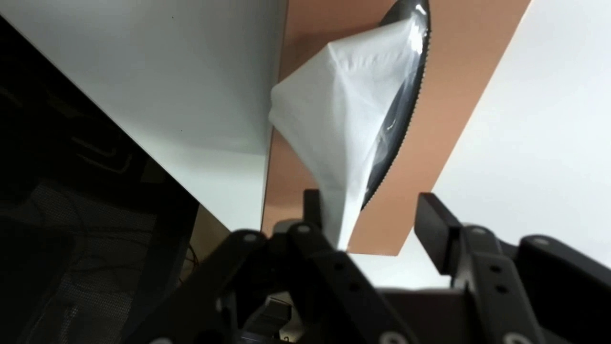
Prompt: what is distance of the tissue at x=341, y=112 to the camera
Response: That's 16 cm.

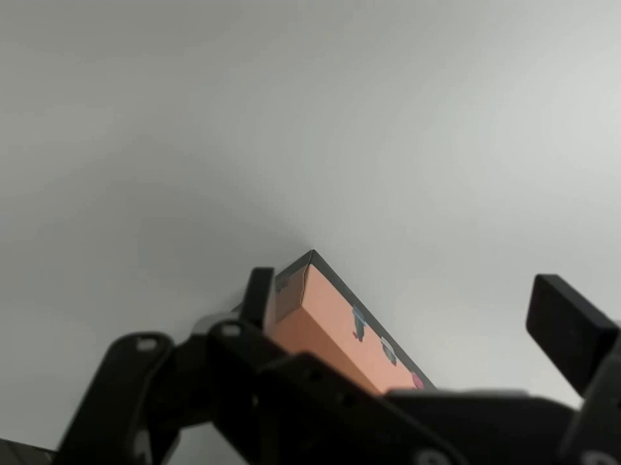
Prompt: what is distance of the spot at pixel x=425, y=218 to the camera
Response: That's 46 cm.

